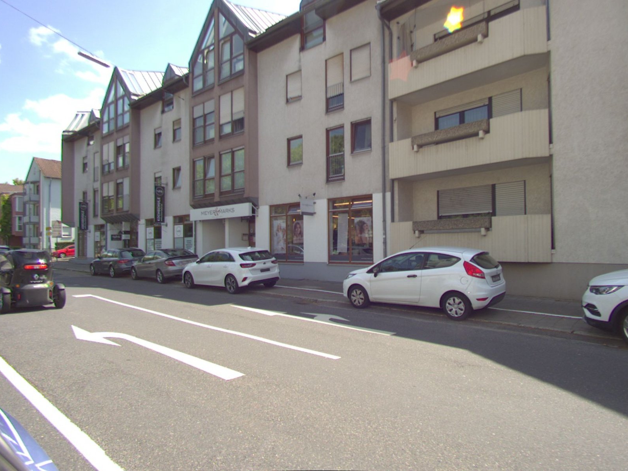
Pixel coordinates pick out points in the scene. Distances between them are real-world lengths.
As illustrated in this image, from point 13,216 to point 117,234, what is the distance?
4065 cm

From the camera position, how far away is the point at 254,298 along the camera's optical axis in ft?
41.6

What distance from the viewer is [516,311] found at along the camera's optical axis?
29.3ft

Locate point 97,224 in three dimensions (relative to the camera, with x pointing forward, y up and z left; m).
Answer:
(31.06, 0.82, 16.92)

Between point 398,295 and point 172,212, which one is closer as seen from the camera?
point 398,295

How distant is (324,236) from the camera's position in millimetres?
15938

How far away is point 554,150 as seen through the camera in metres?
10.2

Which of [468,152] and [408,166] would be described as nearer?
[468,152]

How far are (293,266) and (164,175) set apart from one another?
1211 cm

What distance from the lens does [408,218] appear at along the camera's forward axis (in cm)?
1414

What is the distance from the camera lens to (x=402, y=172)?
13226 millimetres

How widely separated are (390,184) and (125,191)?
20.2m

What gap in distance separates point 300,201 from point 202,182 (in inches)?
253

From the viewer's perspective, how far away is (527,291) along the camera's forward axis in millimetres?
10647

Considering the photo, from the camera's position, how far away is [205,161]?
20.9 m

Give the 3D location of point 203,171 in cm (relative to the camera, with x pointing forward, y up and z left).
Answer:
(2134, 337, 598)

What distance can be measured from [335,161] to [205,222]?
7.73 m

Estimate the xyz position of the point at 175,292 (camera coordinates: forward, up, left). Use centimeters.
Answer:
(1489, -209, 520)

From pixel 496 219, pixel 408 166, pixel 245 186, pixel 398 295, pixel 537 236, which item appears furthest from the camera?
pixel 245 186

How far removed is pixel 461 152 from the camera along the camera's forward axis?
11.7 metres

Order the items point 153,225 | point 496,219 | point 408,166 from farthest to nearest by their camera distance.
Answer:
point 153,225 → point 408,166 → point 496,219

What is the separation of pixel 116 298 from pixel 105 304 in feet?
4.67

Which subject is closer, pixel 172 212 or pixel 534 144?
pixel 534 144
